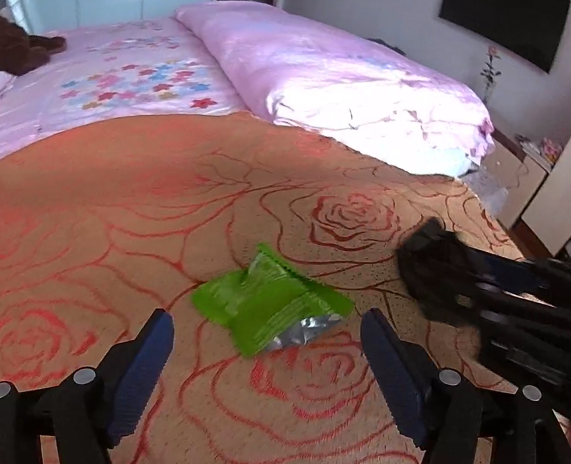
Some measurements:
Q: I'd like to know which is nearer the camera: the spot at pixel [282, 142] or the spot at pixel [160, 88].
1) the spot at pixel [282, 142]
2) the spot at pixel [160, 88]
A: 1
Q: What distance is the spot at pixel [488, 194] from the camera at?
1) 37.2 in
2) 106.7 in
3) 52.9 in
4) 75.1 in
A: 1
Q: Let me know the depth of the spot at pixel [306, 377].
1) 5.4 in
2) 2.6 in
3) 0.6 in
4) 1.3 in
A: 1
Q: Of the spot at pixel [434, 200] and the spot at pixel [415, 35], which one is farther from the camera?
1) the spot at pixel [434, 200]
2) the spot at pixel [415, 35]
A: 2
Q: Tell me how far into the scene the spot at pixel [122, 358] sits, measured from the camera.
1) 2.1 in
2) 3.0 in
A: 2
